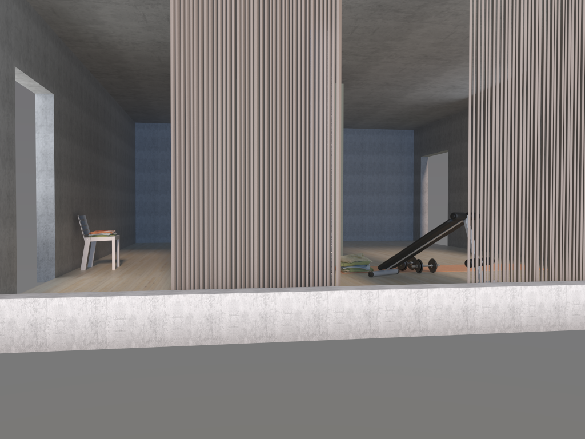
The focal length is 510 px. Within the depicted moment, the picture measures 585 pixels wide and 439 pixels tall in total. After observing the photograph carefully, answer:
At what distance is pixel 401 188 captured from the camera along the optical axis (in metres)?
12.7

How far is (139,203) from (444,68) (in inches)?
295

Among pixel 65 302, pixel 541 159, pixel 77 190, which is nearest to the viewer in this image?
pixel 65 302

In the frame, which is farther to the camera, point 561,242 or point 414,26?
point 414,26

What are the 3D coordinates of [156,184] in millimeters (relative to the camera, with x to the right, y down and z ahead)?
(-3148, -815, 11754)

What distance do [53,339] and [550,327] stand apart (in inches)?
125

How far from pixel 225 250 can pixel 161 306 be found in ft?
1.80

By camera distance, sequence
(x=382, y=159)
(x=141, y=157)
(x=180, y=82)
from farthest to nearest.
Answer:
(x=382, y=159)
(x=141, y=157)
(x=180, y=82)

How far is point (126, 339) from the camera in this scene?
3004 mm

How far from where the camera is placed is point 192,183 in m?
3.25

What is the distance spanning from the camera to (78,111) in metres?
6.71

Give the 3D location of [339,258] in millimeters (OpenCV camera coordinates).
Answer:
(320, 262, 3438)

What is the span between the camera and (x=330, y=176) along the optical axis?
342 cm

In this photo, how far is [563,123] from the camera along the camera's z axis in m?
3.68

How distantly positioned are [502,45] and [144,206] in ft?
31.4

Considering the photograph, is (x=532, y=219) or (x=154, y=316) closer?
(x=154, y=316)

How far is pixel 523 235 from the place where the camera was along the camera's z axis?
3.62 meters

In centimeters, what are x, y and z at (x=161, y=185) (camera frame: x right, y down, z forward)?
(-305, -79, 1177)

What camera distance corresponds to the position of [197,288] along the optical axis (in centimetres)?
328

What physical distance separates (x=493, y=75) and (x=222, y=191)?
2062 millimetres

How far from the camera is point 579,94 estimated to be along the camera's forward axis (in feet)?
12.0

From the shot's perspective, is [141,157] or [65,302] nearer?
[65,302]

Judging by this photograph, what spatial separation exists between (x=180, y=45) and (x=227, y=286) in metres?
1.58
